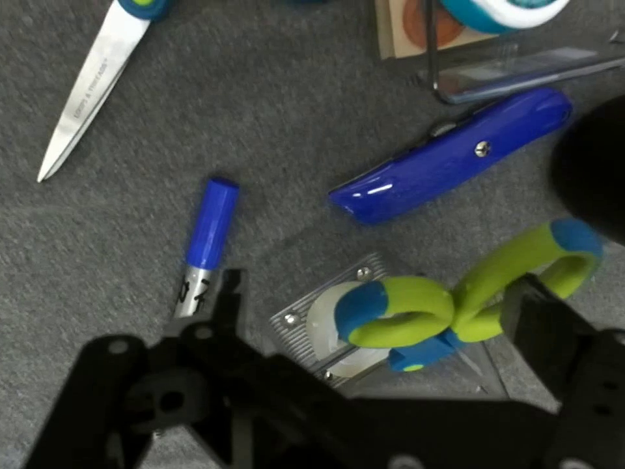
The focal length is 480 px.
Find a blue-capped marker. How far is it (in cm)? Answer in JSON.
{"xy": [222, 189], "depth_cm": 22.9}
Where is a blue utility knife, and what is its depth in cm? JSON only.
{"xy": [425, 171], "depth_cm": 25.0}
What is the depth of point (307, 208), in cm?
25.8
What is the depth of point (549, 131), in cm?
26.1
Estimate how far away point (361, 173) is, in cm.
25.7
